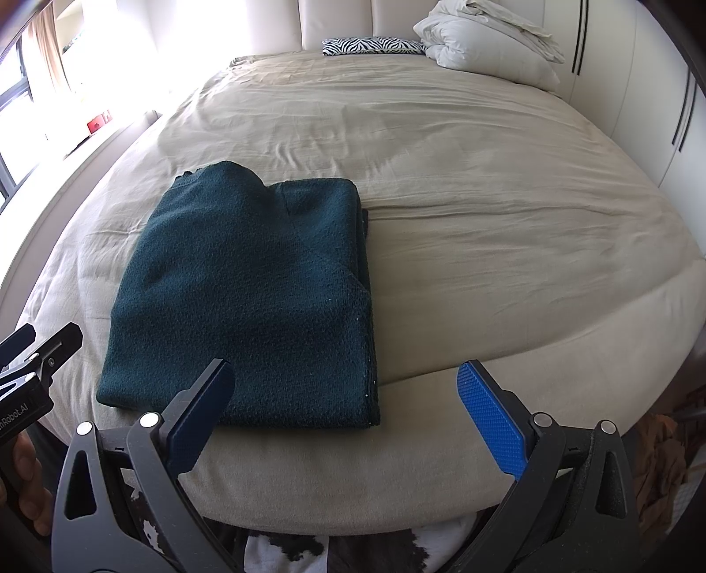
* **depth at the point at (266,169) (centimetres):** 36
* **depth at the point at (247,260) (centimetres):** 19
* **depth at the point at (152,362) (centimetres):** 15
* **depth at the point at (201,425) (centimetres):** 7
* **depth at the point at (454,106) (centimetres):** 54
